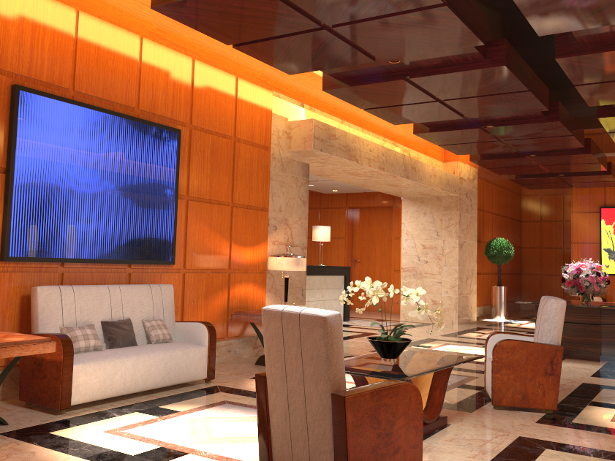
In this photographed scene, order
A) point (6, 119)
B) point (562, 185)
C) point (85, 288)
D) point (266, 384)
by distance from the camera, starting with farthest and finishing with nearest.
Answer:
point (562, 185)
point (85, 288)
point (6, 119)
point (266, 384)

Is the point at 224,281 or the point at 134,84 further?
the point at 224,281

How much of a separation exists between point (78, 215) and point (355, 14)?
299cm

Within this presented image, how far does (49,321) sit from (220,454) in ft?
6.78

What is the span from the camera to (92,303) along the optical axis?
221 inches

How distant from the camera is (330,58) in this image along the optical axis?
6571mm

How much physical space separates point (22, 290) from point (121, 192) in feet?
4.43

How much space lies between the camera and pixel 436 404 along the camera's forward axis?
16.3 feet

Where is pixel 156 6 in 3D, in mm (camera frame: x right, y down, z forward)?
(-1261, -1864, 5300)

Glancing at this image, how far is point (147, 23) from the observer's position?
6575 mm

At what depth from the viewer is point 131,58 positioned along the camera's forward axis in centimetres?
636

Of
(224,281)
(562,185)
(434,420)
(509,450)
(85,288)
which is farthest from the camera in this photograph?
(562,185)

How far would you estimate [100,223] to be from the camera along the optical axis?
19.6 ft

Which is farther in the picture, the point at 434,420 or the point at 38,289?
the point at 38,289

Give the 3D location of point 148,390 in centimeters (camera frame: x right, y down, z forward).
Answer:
(-144, 145, 586)

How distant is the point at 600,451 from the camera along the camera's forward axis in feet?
14.6

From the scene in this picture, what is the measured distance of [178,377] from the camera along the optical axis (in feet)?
19.3

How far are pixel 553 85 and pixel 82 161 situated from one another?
25.5 ft

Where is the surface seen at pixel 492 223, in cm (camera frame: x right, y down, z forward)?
(491, -18, 1740)

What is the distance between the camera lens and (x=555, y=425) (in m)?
5.15

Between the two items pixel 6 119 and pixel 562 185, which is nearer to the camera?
pixel 6 119

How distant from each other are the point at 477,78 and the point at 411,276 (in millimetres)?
7815

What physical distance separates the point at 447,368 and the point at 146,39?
432cm
